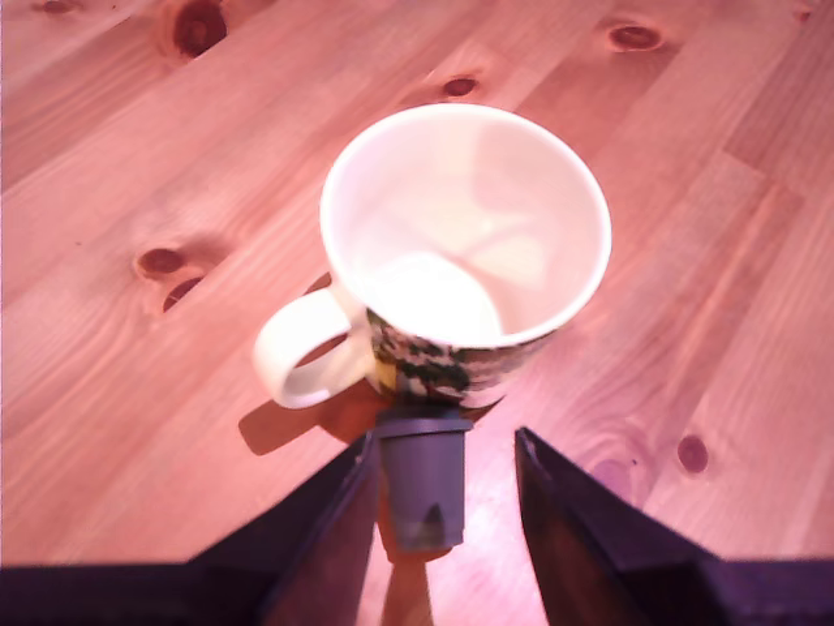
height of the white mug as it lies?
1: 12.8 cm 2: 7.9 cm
2: 7.9 cm
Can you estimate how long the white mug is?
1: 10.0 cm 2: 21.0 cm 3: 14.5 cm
1: 10.0 cm
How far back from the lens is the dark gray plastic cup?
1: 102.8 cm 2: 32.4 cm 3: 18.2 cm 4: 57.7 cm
3: 18.2 cm
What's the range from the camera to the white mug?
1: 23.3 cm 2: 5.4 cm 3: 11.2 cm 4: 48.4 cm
1: 23.3 cm
